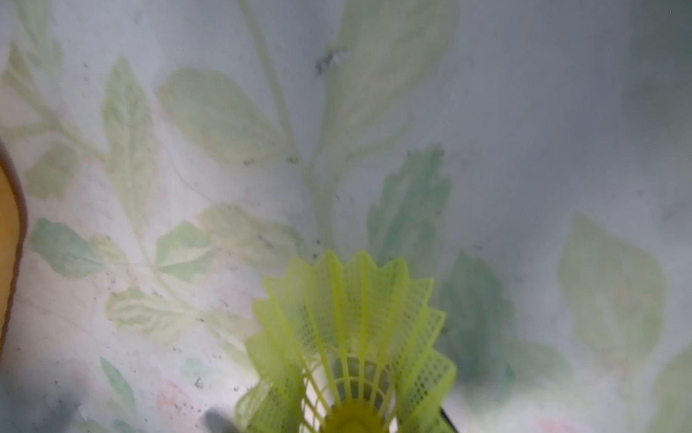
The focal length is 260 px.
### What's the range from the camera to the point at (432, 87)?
approximately 2.8 inches

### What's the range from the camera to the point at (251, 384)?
approximately 4.7 inches

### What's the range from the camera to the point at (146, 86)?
approximately 3.7 inches

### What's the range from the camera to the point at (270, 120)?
approximately 3.3 inches

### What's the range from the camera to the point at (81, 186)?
approximately 4.5 inches

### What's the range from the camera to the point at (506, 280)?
approximately 3.1 inches

